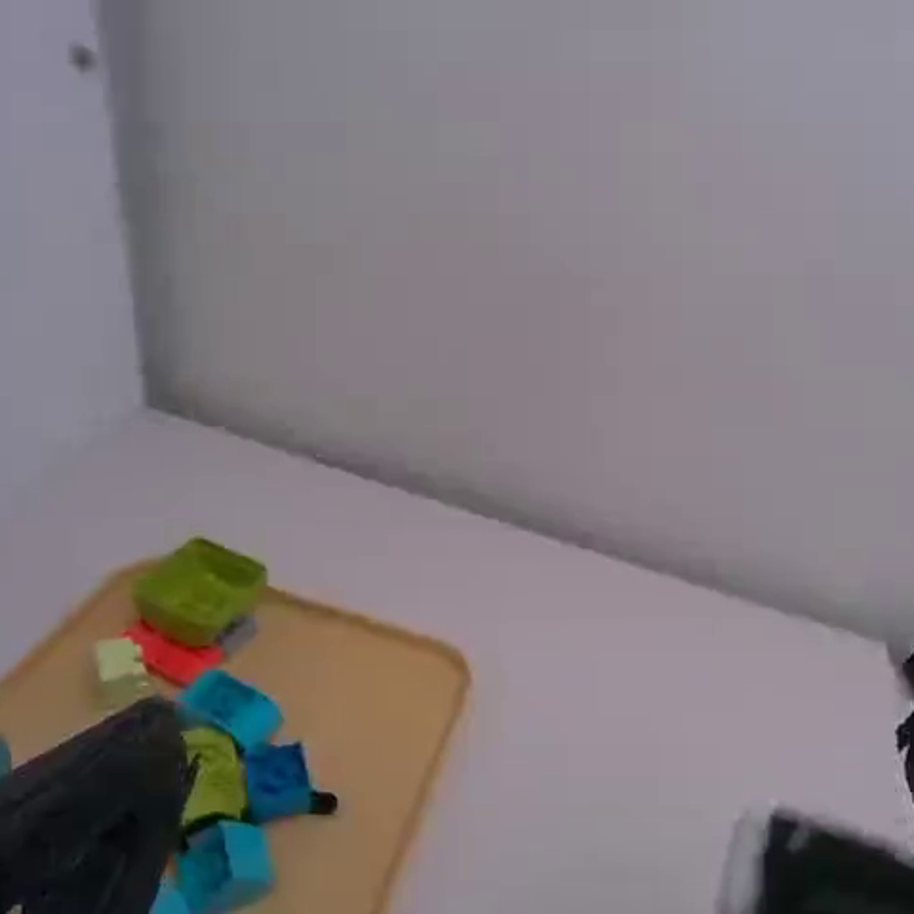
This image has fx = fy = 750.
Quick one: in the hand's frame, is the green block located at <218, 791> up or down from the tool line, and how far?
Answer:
The TCP, moving up or down in gripper coordinates to center on the green block located at <218, 791>, needs to go 0.262 meters down.
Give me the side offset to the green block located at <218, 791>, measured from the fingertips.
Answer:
Centering the tool tip on the green block located at <218, 791> calls for a sideways translation of 0.178 meters left.
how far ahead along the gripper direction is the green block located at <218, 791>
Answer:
The gripper's remaining advance to be level with the green block located at <218, 791> is 0.210 meters.
